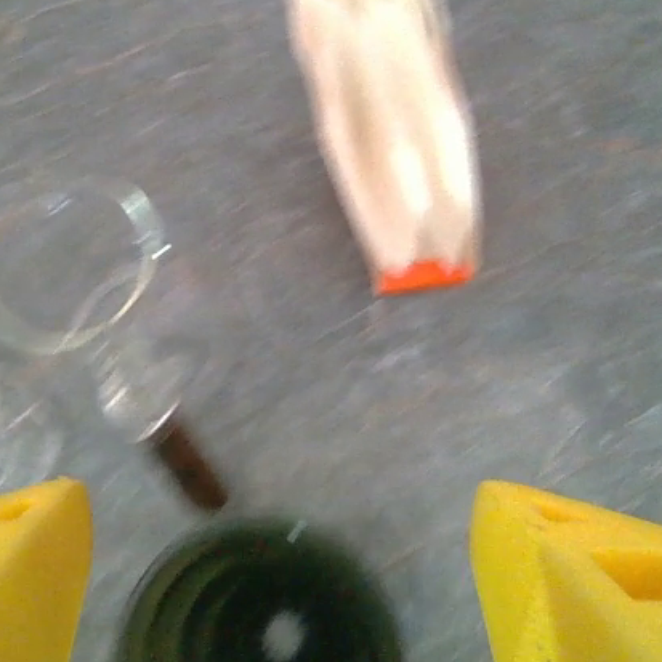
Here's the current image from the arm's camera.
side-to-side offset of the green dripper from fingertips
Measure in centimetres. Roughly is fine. 1 centimeter left
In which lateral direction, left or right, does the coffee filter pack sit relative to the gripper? Right
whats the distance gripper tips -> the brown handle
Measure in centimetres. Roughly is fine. 18 centimeters
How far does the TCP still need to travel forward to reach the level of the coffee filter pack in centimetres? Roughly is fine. 22 centimeters
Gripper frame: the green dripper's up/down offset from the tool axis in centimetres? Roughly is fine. 19 centimeters down
